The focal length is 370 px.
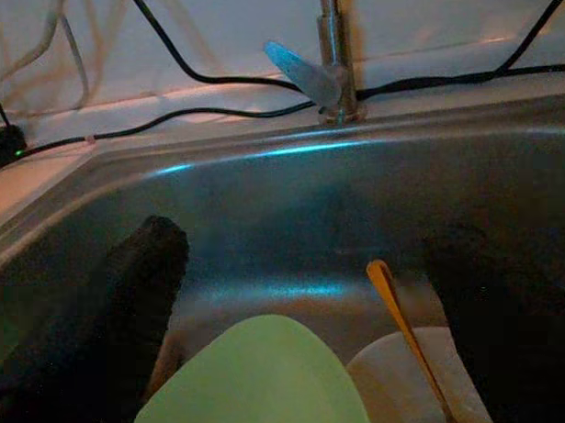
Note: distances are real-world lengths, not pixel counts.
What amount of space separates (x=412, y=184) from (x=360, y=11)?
0.170 m

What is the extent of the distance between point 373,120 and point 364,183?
57 mm

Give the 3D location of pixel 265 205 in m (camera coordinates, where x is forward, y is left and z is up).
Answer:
(0.349, 0.016, 0.005)

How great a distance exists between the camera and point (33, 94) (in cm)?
43.6

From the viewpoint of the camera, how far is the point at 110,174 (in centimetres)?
35.3

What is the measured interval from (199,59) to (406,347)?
1.105ft

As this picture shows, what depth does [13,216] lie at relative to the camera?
31.2 cm

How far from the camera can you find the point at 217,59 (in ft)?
1.243

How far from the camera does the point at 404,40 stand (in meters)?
0.347

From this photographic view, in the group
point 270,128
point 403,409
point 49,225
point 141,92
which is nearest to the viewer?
point 403,409

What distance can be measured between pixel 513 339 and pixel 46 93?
0.515 m

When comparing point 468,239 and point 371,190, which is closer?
point 468,239

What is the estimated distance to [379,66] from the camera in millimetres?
358

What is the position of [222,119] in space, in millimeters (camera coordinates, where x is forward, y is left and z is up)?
(401, 65, 99)

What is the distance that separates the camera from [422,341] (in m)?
0.293

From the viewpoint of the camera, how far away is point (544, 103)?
0.292 m

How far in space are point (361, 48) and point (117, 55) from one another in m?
0.260

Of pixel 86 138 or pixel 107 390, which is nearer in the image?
pixel 107 390

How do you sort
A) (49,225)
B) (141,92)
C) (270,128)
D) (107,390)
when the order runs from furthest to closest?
(141,92)
(270,128)
(49,225)
(107,390)

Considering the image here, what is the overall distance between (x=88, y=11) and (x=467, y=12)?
36.4cm

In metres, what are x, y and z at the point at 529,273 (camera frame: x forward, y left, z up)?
(0.068, -0.046, -0.012)

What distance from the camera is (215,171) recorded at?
1.119 feet

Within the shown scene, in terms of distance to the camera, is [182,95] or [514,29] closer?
[514,29]
